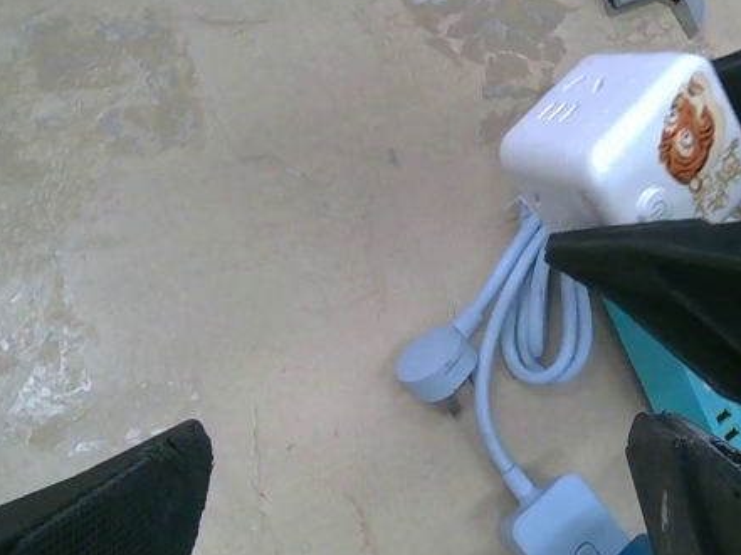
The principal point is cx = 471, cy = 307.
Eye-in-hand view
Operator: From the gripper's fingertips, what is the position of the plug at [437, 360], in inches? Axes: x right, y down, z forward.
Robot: -0.3, 0.0, 7.4
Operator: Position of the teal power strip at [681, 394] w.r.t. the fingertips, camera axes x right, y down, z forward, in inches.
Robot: 4.4, 0.7, 8.1
